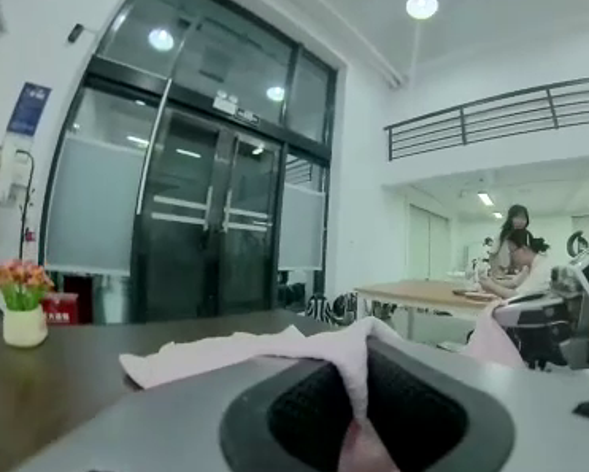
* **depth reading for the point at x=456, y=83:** 3.25 meters.
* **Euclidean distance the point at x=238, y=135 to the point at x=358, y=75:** 2.75 meters.
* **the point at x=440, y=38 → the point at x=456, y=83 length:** 0.98 meters.
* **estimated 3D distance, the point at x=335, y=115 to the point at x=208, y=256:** 3.07 meters.
